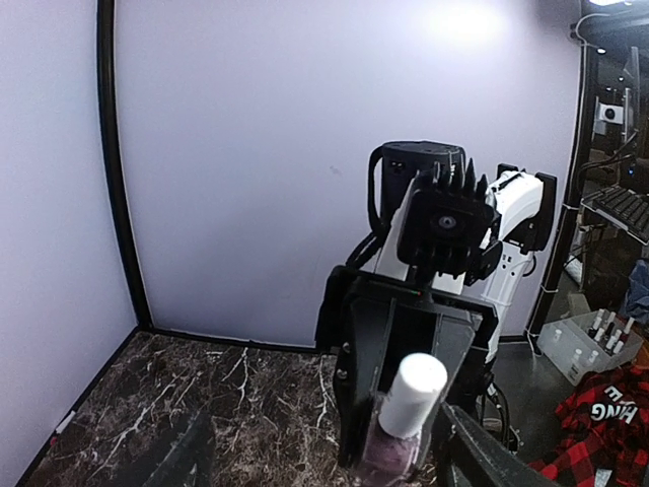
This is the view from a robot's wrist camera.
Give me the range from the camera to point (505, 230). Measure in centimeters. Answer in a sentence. The z-distance from the camera to point (505, 230) is 36.6 cm.
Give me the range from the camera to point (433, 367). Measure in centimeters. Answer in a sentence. The z-distance from the camera to point (433, 367) is 10.2 cm.
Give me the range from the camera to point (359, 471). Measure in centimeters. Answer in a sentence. The z-distance from the camera to point (359, 471) is 11.6 cm.
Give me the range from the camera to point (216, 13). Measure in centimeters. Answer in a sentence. The z-distance from the camera to point (216, 13) is 56.0 cm.
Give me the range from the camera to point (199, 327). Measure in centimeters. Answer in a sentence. The z-distance from the camera to point (199, 327) is 86.2 cm.
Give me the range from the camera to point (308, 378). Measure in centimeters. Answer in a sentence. The z-distance from the camera to point (308, 378) is 68.2 cm.
